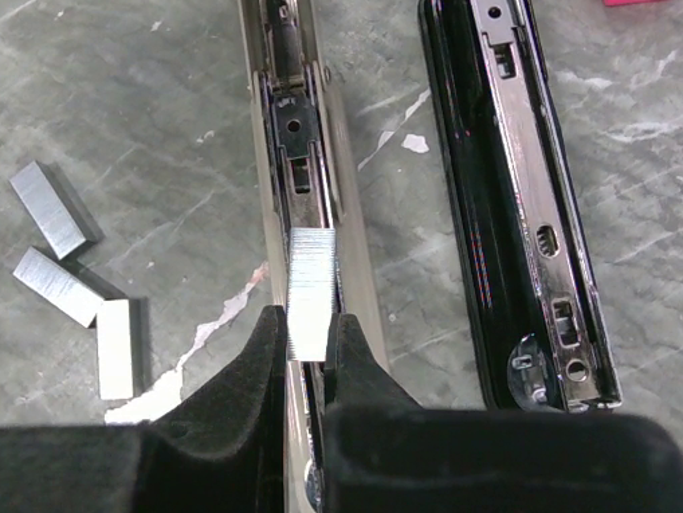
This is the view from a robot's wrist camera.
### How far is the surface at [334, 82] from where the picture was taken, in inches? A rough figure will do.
8in

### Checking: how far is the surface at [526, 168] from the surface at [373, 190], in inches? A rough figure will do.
2in

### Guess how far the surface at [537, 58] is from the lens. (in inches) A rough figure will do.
7in

